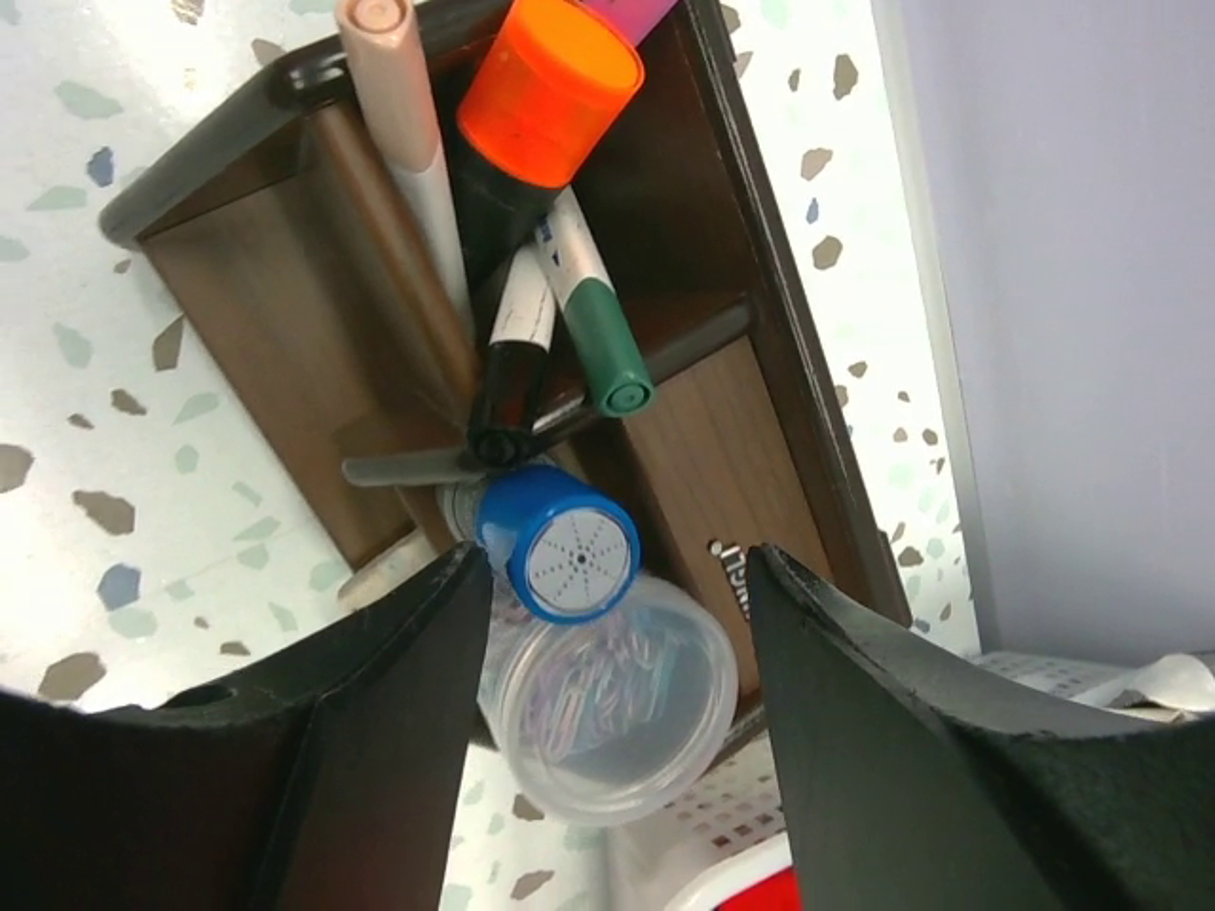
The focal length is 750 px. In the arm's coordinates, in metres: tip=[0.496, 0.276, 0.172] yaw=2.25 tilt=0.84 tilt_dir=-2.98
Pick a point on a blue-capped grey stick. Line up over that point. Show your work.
Blue-capped grey stick: pixel (566, 551)
Spot straight below the gripper: (614, 556)
Offset right in the picture ≈ -0.011 m
Offset up in the picture ≈ 0.002 m
Picture right, in the arm's axes = (cos(yaw), sin(yaw)) = (cos(2.25), sin(2.25)) = (-0.628, 0.778)
Picture up, in the arm's axes = (-sin(yaw), cos(yaw)) = (-0.778, -0.628)
Move = offset right × picture right + offset up × picture up = -0.011 × (-0.628, 0.778) + 0.002 × (-0.778, -0.628) = (0.005, -0.010) m
Target = tip + move = (0.496, 0.276) + (0.005, -0.010) = (0.501, 0.266) m
Length of the move = √(0.005² + (-0.010)²) = 0.011 m
Already lined up (within 0.02 m)? 0.011 < 0.02, so yes
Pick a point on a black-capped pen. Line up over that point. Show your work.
Black-capped pen: pixel (504, 409)
Spot straight below the gripper: (614, 556)
Offset right in the picture ≈ -0.021 m
Offset up in the picture ≈ 0.030 m
Picture right, in the arm's axes = (cos(yaw), sin(yaw)) = (cos(2.25), sin(2.25)) = (-0.628, 0.778)
Picture up, in the arm's axes = (-sin(yaw), cos(yaw)) = (-0.778, -0.628)
Move = offset right × picture right + offset up × picture up = -0.021 × (-0.628, 0.778) + 0.030 × (-0.778, -0.628) = (-0.010, -0.035) m
Target = tip + move = (0.496, 0.276) + (-0.010, -0.035) = (0.486, 0.241) m
Length of the move = √((-0.010)² + (-0.035)²) = 0.036 m
Already lined up (within 0.02 m)? 0.036 ≥ 0.02, so no
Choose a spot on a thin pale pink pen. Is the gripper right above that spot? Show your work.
Thin pale pink pen: pixel (409, 133)
Spot straight below the gripper: (614, 556)
Offset right in the picture ≈ -0.035 m
Offset up in the picture ≈ 0.079 m
Picture right, in the arm's axes = (cos(yaw), sin(yaw)) = (cos(2.25), sin(2.25)) = (-0.628, 0.778)
Picture up, in the arm's axes = (-sin(yaw), cos(yaw)) = (-0.778, -0.628)
Move = offset right × picture right + offset up × picture up = -0.035 × (-0.628, 0.778) + 0.079 × (-0.778, -0.628) = (-0.039, -0.077) m
Target = tip + move = (0.496, 0.276) + (-0.039, -0.077) = (0.457, 0.199) m
Length of the move = √((-0.039)² + (-0.077)²) = 0.086 m
Lined up (within 0.02 m)? 0.086 ≥ 0.02, so no
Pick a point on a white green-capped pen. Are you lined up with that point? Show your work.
White green-capped pen: pixel (598, 323)
Spot straight below the gripper: (614, 556)
Offset right in the picture ≈ 0.004 m
Offset up in the picture ≈ 0.046 m
Picture right, in the arm's axes = (cos(yaw), sin(yaw)) = (cos(2.25), sin(2.25)) = (-0.628, 0.778)
Picture up, in the arm's axes = (-sin(yaw), cos(yaw)) = (-0.778, -0.628)
Move = offset right × picture right + offset up × picture up = 0.004 × (-0.628, 0.778) + 0.046 × (-0.778, -0.628) = (-0.038, -0.026) m
Target = tip + move = (0.496, 0.276) + (-0.038, -0.026) = (0.458, 0.250) m
Length of the move = √((-0.038)² + (-0.026)²) = 0.046 m
Lined up (within 0.02 m)? 0.046 ≥ 0.02, so no
